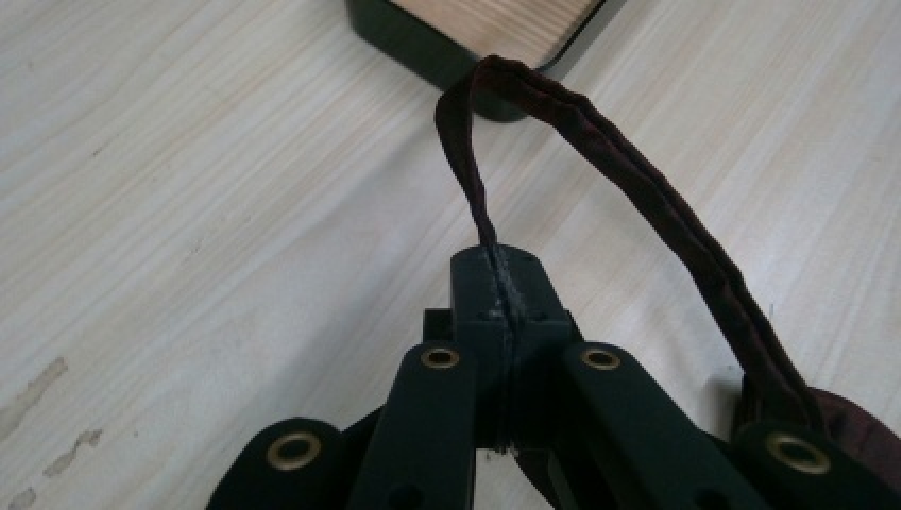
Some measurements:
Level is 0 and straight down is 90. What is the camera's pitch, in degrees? 72
